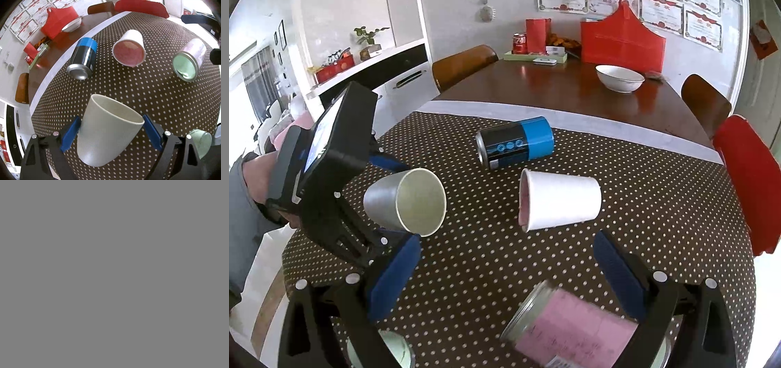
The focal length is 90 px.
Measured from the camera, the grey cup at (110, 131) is 8 centimetres away.
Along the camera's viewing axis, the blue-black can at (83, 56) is 18 centimetres out.
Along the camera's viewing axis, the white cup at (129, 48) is 16 centimetres out.
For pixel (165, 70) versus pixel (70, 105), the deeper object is pixel (70, 105).
